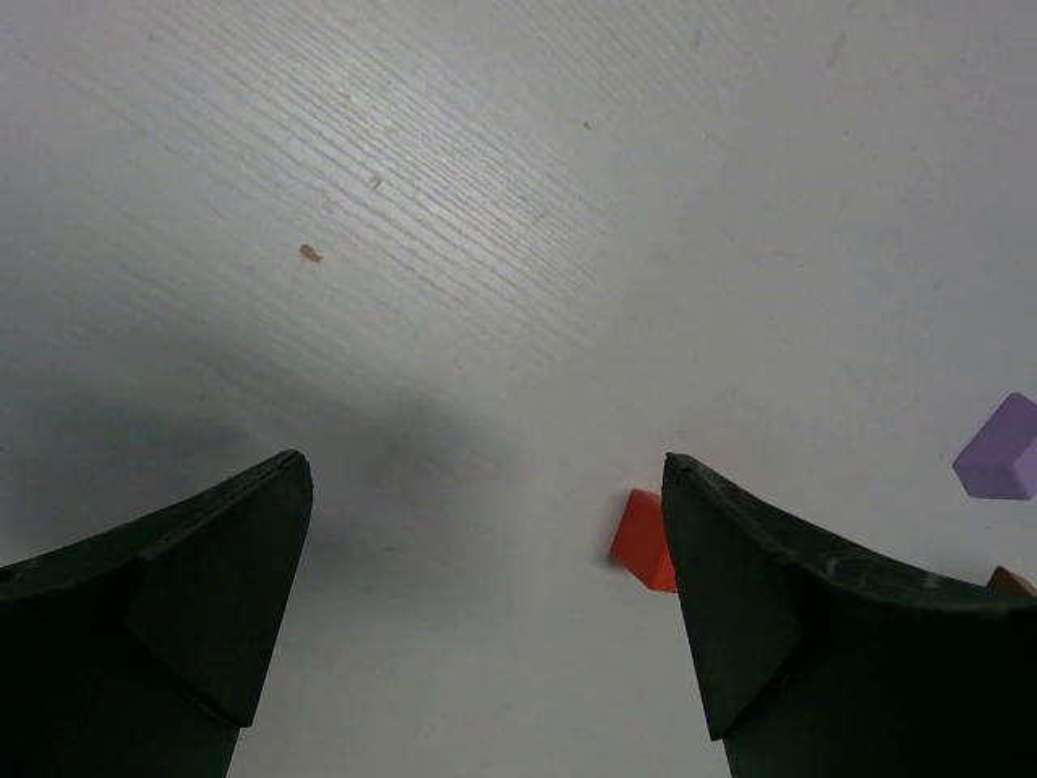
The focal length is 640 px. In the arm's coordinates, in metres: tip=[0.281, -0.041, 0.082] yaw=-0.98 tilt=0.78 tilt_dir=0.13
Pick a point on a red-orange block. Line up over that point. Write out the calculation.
Red-orange block: at (639, 550)
Going straight down, the gripper lands at: (407, 405)
Gap right in the picture ≈ 0.084 m
Gap up in the picture ≈ -0.060 m
Picture right, in the arm's axes = (cos(yaw), sin(yaw)) = (cos(-0.98), sin(-0.98)) = (0.557, -0.830)
Picture up, in the arm's axes = (-sin(yaw), cos(yaw)) = (0.830, 0.557)
Move = gap right × picture right + gap up × picture up = 0.084 × (0.557, -0.830) + (-0.060) × (0.830, 0.557) = (-0.003, -0.103) m
Target = tip + move = (0.281, -0.041) + (-0.003, -0.103) = (0.278, -0.144) m
Length of the move = √((-0.003)² + (-0.103)²) = 0.103 m
Lined up before moving (within 0.02 m)? 0.103 ≥ 0.02, so no
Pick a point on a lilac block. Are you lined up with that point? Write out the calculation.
Lilac block: at (995, 469)
Going straight down, the gripper lands at: (407, 405)
Gap right in the picture ≈ 0.289 m
Gap up in the picture ≈ -0.053 m
Picture right, in the arm's axes = (cos(yaw), sin(yaw)) = (cos(-0.98), sin(-0.98)) = (0.557, -0.830)
Picture up, in the arm's axes = (-sin(yaw), cos(yaw)) = (0.830, 0.557)
Move = gap right × picture right + gap up × picture up = 0.289 × (0.557, -0.830) + (-0.053) × (0.830, 0.557) = (0.117, -0.269) m
Target = tip + move = (0.281, -0.041) + (0.117, -0.269) = (0.398, -0.310) m
Length of the move = √(0.117² + (-0.269)²) = 0.293 m
Lined up (within 0.02 m)? 0.293 ≥ 0.02, so no
